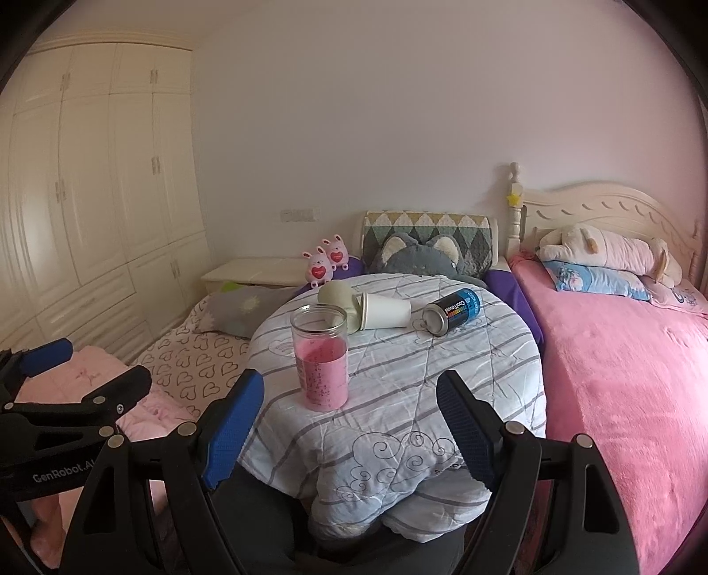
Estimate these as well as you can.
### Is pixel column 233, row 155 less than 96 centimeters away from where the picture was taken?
no

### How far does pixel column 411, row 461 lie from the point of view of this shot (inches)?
about 11.4 inches

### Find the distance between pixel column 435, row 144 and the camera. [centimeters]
about 121.8 centimeters

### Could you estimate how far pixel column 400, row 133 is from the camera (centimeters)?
about 125.7 centimeters

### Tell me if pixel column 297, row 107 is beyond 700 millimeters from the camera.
yes

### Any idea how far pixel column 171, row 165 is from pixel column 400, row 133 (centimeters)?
about 167.3 centimeters

